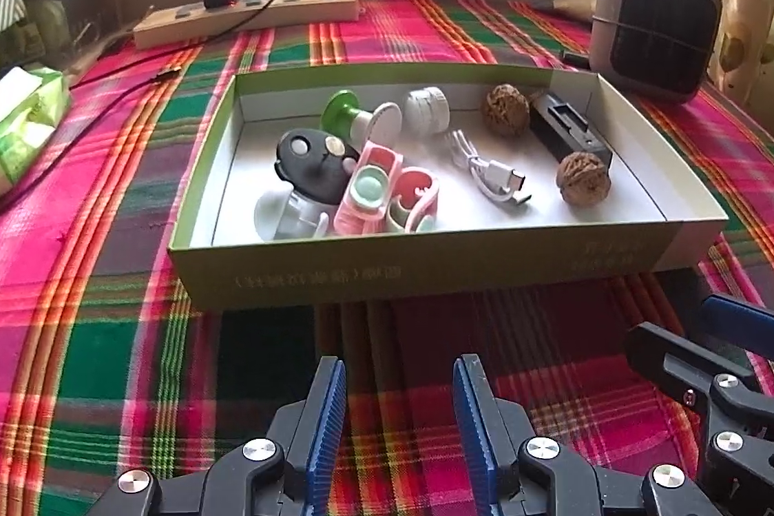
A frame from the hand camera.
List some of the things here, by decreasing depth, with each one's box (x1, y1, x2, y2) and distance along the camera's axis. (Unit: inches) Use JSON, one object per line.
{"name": "white plastic cap", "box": [404, 87, 450, 138], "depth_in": 8.7}
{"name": "green shallow box", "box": [169, 63, 726, 311], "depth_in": 8.1}
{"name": "white USB cable", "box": [448, 130, 530, 204], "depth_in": 7.8}
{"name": "pink plastic holder", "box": [387, 167, 439, 233], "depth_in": 7.1}
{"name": "pink plastic holder", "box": [332, 141, 403, 236], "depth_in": 6.3}

